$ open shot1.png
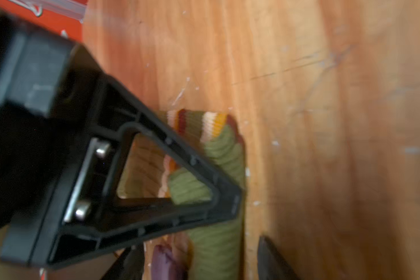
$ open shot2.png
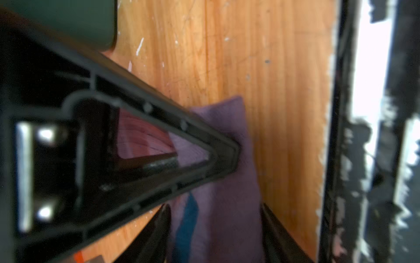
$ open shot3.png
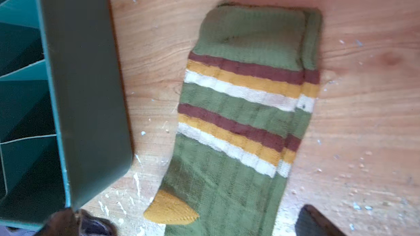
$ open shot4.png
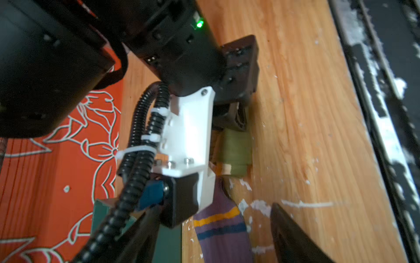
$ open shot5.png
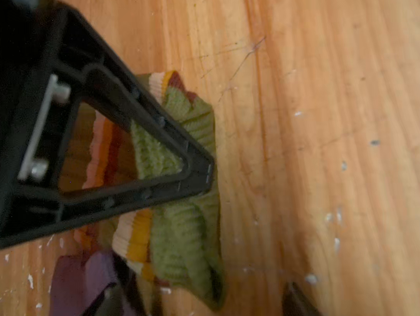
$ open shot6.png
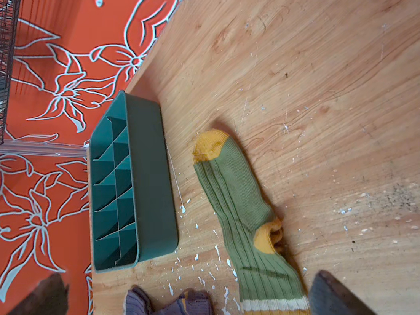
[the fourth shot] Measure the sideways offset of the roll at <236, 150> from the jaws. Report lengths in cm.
right: 3.0 centimetres

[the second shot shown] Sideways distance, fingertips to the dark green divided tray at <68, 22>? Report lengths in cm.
left: 12.0 centimetres

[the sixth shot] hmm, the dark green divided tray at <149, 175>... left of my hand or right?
left

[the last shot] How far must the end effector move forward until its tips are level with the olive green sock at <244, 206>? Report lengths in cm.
19.9 centimetres

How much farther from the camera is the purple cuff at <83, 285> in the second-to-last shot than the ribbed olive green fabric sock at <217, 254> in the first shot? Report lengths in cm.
4.6 centimetres

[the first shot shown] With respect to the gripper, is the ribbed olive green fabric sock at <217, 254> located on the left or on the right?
right

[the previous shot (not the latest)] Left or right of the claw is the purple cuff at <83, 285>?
left

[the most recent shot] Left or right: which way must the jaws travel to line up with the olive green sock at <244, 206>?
right

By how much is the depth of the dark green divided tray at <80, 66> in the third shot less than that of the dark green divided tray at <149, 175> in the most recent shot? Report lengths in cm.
26.7 centimetres

